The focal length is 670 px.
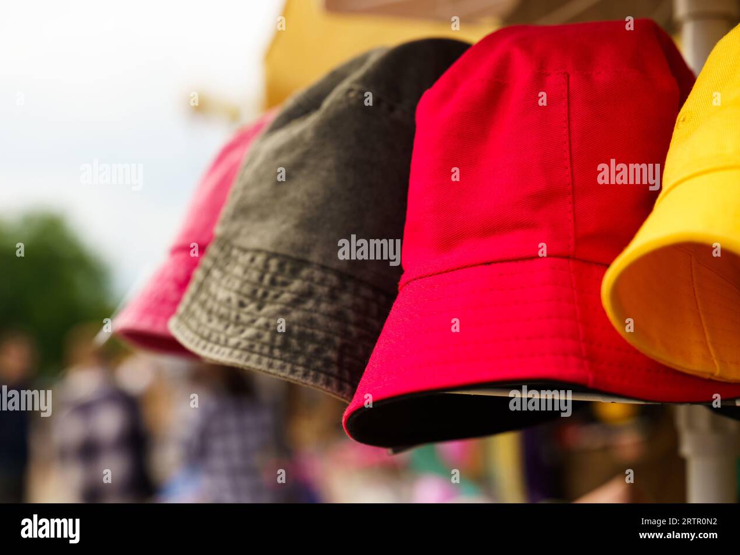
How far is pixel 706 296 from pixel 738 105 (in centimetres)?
16

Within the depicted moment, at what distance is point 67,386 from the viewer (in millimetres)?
4560

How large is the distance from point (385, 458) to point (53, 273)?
72.0 feet

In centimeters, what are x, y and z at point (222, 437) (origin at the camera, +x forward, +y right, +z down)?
(296, -65, 71)

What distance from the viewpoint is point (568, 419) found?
8.33 feet

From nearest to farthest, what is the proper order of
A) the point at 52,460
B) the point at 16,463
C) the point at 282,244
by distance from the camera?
the point at 282,244, the point at 16,463, the point at 52,460

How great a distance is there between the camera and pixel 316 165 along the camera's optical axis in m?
0.70

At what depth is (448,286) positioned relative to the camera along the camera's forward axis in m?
0.54

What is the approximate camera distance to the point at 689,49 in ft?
2.60

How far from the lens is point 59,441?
11.1 feet

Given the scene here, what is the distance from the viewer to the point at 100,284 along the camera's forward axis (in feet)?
79.0

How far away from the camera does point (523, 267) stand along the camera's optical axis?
1.72 ft

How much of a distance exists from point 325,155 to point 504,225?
238 mm

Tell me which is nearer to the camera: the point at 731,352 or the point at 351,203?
the point at 731,352

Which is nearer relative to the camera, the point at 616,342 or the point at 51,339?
the point at 616,342

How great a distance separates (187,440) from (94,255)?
23675 millimetres

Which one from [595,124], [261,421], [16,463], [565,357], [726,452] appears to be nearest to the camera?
[565,357]

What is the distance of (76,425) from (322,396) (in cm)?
172

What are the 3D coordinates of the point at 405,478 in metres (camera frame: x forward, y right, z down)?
(3.55, 0.19, 1.07)

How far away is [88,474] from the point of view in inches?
129

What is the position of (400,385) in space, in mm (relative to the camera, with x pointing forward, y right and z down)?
(505, 23, 81)

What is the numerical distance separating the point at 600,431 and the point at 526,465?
32 centimetres

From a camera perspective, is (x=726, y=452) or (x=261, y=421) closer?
(x=726, y=452)
